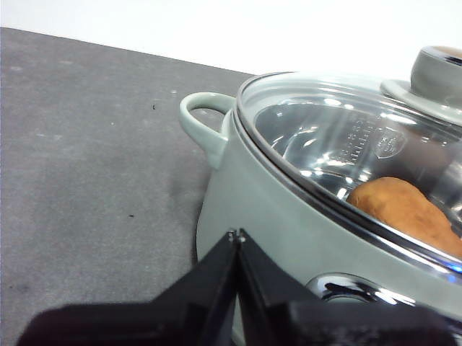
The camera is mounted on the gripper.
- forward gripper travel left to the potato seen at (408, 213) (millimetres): 73
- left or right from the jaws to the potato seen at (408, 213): right
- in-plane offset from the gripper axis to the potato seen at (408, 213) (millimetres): right 110, down 25
